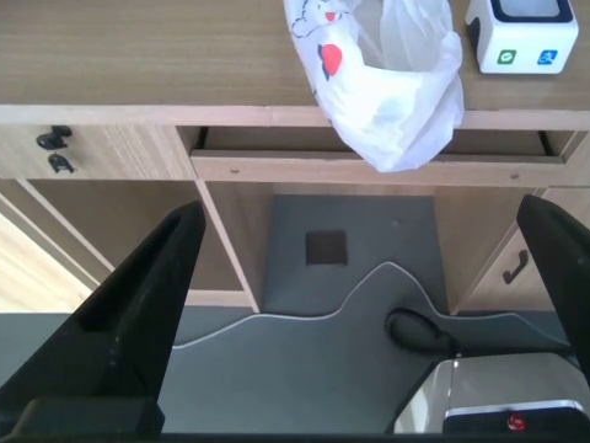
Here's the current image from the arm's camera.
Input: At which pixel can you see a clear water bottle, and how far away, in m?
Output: not visible
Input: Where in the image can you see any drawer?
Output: column 285, row 167
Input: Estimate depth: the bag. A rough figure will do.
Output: about 0.32 meters
